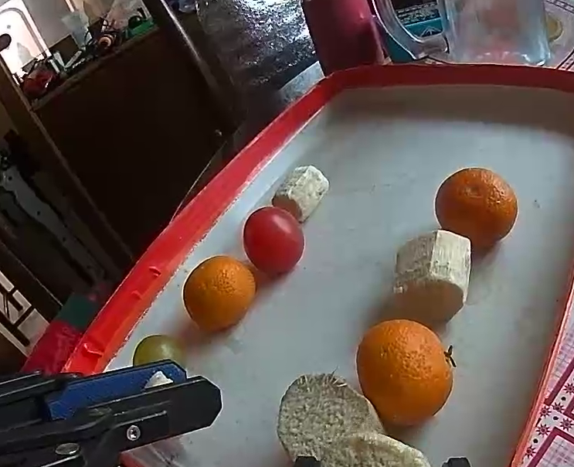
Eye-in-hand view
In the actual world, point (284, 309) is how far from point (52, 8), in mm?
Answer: 5059 mm
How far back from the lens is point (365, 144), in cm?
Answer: 30.9 cm
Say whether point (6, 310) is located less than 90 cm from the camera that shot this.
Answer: no
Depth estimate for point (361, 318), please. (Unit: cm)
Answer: 19.8 cm
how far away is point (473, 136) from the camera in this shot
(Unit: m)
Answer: 0.274 m
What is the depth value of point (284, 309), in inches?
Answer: 8.7 in
